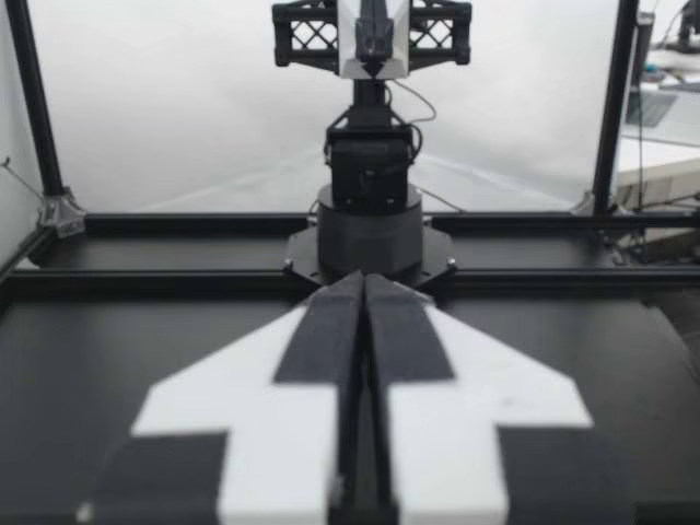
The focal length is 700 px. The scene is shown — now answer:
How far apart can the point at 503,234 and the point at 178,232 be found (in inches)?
17.02

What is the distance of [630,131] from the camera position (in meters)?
1.197

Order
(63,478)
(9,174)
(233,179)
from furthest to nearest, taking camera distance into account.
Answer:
(233,179)
(9,174)
(63,478)

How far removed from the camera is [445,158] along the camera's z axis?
3.183 feet

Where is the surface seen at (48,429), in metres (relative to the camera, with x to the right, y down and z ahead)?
(-0.271, 0.143, 0.584)

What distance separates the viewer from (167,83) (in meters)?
0.915

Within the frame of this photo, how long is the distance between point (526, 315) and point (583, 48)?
0.370 meters

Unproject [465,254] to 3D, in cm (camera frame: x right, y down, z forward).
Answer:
(11.6, -0.6, 86.5)

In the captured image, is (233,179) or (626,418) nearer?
(626,418)

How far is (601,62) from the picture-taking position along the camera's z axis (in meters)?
0.883

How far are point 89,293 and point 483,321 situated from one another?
1.447ft

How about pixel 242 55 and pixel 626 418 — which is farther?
pixel 242 55

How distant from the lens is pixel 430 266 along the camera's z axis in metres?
0.791

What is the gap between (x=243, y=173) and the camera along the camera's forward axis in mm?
993

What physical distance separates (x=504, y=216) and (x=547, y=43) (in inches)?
8.90

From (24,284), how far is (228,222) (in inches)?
10.23

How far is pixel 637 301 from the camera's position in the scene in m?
0.761

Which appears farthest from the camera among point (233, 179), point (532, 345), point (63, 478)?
point (233, 179)

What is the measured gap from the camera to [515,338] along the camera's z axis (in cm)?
69.9

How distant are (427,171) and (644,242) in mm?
306

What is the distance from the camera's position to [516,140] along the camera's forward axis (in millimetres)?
947

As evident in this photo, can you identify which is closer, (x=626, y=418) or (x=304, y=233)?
(x=626, y=418)

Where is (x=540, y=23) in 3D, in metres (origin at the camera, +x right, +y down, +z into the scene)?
(0.211, -0.295, 0.870)
